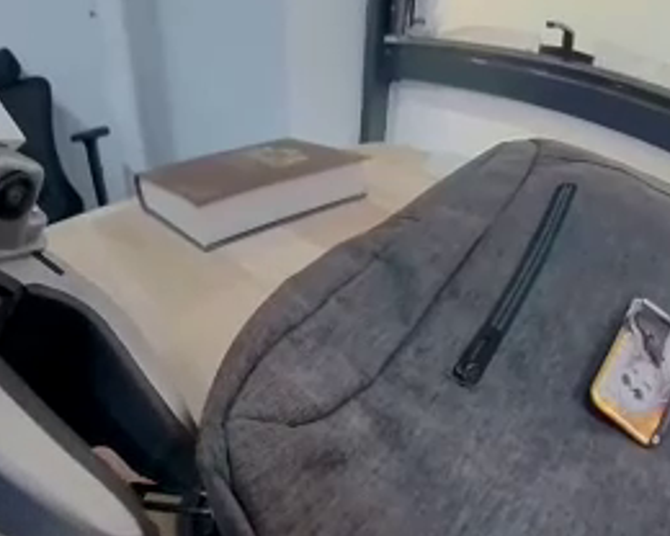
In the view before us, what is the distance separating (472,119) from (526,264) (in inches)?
32.89

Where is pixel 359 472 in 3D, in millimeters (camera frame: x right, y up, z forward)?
(10, -70, 123)

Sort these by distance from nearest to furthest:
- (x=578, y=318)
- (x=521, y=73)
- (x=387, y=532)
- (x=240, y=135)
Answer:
(x=387, y=532)
(x=578, y=318)
(x=521, y=73)
(x=240, y=135)

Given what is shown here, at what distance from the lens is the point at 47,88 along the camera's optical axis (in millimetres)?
1213

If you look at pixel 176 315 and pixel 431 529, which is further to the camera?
pixel 176 315

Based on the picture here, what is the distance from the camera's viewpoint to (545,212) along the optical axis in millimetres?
239

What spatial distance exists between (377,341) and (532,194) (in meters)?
0.16

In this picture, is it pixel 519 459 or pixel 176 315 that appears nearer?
pixel 519 459

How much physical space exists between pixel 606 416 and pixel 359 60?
1.05m

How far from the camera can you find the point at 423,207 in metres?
0.26

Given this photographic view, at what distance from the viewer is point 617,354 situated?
6.35 inches

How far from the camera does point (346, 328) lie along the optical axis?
0.18 meters

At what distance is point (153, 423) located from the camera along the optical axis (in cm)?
10.1

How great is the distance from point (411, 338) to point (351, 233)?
0.21 m

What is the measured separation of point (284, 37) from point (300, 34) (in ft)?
0.12

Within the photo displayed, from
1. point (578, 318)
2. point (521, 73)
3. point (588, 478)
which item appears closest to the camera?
point (588, 478)

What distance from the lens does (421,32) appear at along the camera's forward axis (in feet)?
3.18

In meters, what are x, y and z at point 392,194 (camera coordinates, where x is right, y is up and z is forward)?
(0.071, 0.090, 0.487)

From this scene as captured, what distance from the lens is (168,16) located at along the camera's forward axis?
1.18 meters

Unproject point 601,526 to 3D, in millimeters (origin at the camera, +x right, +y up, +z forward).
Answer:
(101, -85, 108)

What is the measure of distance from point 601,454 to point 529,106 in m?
0.86

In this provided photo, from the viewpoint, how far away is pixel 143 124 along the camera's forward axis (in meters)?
1.29

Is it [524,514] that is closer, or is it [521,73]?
[524,514]
